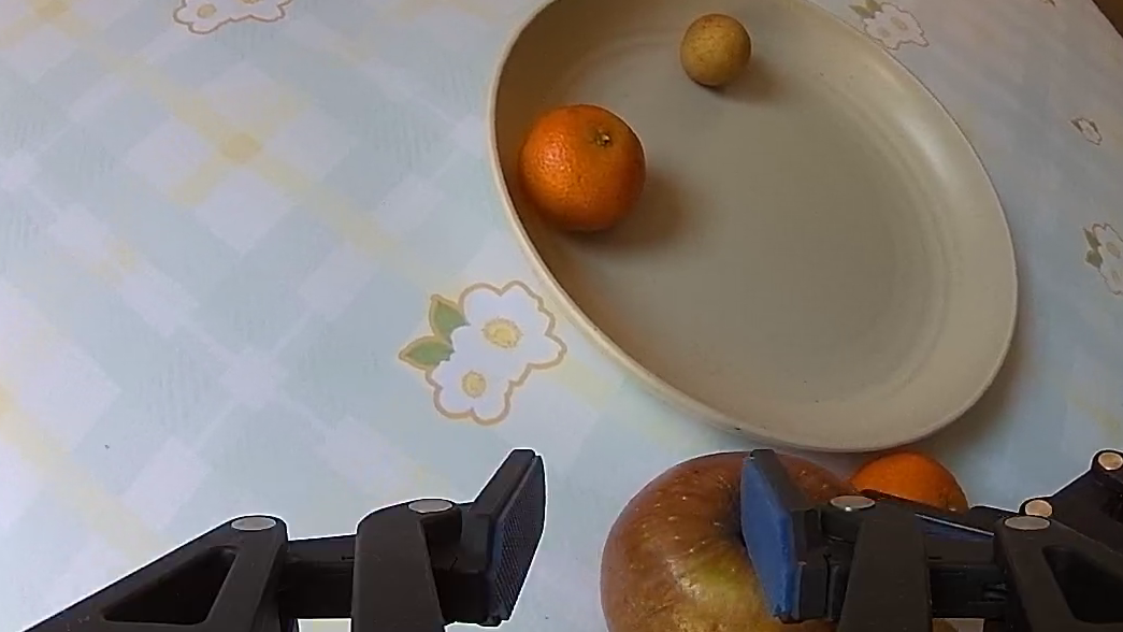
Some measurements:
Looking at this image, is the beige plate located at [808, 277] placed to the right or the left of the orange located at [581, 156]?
right
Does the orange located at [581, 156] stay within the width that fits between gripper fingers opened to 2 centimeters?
no
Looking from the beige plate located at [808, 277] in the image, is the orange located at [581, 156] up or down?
up
